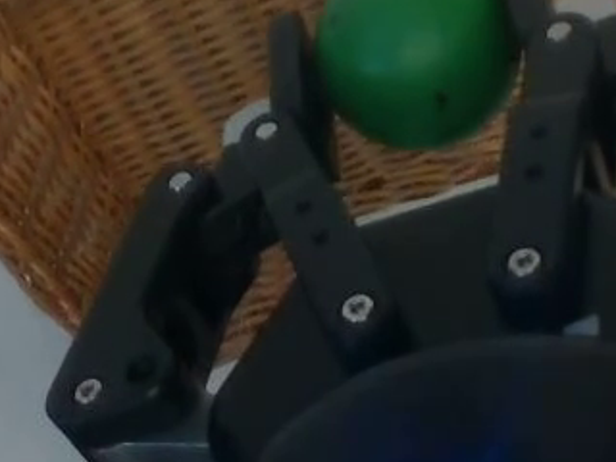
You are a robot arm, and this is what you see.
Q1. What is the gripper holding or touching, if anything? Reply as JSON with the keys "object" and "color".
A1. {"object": "ball", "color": "green"}

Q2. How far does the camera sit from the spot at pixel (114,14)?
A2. 413 mm.

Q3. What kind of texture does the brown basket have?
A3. A woven wicker texture

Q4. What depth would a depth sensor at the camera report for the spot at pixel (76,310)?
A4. 448 mm.

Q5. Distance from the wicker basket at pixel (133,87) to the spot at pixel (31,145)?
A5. 43 mm.

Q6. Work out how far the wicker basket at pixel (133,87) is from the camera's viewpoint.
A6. 432 mm.

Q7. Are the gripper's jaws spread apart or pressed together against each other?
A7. The jaws are spread apart, with a gap between them.

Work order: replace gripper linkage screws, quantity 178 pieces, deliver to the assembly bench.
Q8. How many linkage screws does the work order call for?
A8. The work order calls for 178 pieces.

